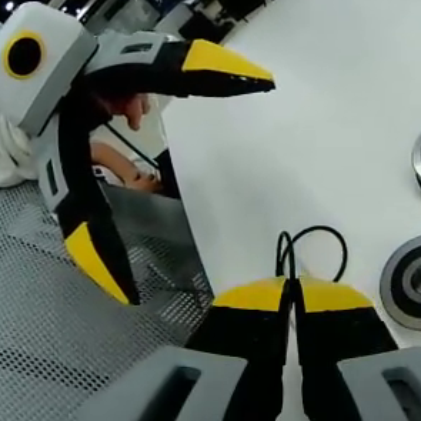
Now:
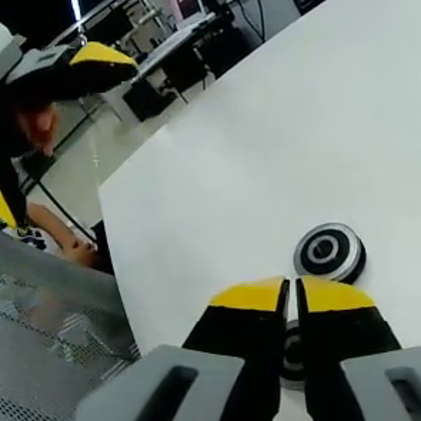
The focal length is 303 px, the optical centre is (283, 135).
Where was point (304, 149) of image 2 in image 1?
[399, 46]
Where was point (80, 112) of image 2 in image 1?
hidden
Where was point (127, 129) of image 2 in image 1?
hidden
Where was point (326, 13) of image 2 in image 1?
out of view
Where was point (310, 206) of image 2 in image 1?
[416, 105]
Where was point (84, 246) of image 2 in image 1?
[147, 177]
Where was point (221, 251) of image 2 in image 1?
[311, 163]
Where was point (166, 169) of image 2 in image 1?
hidden
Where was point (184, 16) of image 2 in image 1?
out of view
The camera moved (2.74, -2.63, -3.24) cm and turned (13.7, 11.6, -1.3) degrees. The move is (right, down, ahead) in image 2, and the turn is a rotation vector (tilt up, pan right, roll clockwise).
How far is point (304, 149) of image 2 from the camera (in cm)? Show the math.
Same point in image 1: (399, 46)
Lens distortion: too large to triangulate
Depth by eye ≈ 29.0 cm
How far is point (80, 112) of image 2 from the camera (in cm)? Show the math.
Same point in image 1: hidden, so can't triangulate
Depth by eye ≈ 422.2 cm
